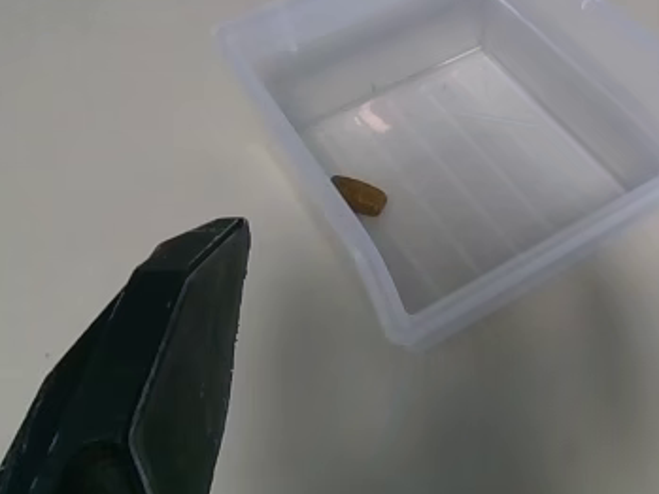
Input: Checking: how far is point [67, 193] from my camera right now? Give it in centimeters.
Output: ~22.6 cm.
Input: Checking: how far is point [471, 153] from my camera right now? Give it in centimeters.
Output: ~22.1 cm.
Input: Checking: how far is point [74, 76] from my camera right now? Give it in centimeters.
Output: ~25.6 cm.
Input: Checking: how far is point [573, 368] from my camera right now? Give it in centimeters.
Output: ~18.5 cm.
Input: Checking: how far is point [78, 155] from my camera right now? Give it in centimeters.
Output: ~23.5 cm.
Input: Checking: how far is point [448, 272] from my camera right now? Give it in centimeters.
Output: ~20.4 cm.
